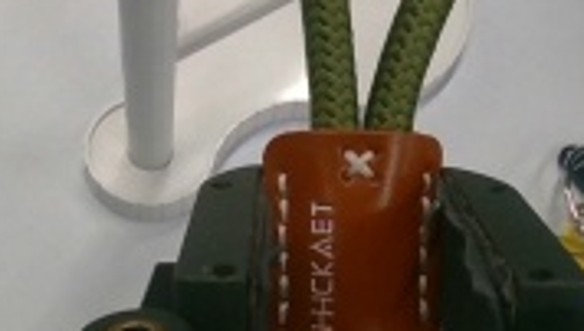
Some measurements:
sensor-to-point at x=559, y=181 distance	15 inches.
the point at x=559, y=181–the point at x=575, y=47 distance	4 inches.
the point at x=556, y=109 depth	16 inches.
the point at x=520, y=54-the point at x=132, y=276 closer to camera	The point at x=132, y=276.
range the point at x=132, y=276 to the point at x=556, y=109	10 inches.
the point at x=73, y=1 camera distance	15 inches.
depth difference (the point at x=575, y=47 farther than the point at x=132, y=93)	6 inches.
